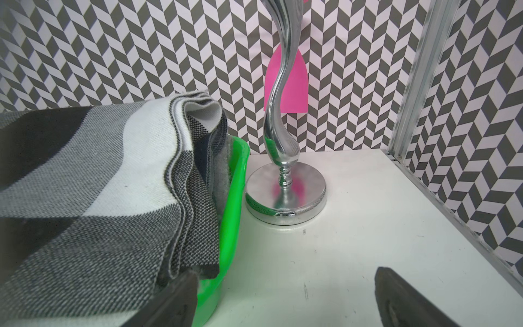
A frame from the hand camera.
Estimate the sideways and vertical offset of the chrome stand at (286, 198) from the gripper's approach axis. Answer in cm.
right 2.6; down 9.1

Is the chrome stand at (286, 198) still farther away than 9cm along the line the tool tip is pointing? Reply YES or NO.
YES

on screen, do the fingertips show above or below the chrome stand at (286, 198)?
below

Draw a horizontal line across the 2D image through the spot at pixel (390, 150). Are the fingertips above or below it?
below

